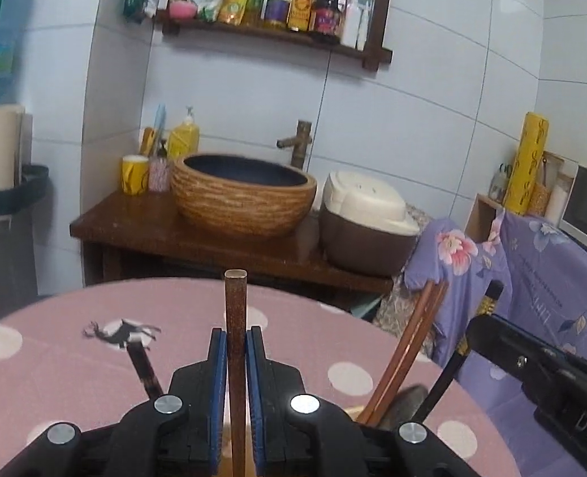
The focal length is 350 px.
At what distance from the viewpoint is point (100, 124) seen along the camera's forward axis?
76.8cm

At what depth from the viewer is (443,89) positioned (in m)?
1.090

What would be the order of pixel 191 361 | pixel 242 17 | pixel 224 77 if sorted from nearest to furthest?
pixel 191 361 → pixel 242 17 → pixel 224 77

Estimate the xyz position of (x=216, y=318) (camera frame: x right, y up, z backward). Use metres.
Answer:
(-0.119, -0.126, -0.527)

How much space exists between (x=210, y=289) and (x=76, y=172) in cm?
47.4

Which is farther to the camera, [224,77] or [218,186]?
[224,77]

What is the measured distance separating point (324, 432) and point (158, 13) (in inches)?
46.51

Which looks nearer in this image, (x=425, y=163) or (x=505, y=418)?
(x=505, y=418)

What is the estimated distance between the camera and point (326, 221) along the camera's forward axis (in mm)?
789

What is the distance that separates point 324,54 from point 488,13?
28.34 inches

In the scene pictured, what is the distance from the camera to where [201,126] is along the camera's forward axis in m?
1.084

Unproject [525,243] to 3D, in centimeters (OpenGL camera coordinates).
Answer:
(75.2, -1.0, -93.4)

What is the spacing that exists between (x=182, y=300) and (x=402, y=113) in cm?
97.2

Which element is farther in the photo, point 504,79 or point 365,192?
point 504,79

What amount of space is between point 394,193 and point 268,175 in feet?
1.289

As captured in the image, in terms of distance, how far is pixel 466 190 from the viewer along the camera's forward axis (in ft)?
4.074

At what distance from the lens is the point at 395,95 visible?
1.093 meters

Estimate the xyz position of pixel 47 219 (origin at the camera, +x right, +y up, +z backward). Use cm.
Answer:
(-65.0, 5.8, -75.4)

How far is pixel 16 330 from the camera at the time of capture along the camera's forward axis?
1.165 feet

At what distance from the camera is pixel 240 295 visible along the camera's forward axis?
0.111 meters

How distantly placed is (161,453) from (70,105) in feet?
2.800

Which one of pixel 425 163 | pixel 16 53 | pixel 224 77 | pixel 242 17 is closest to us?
pixel 16 53

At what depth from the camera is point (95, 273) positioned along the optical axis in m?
0.840
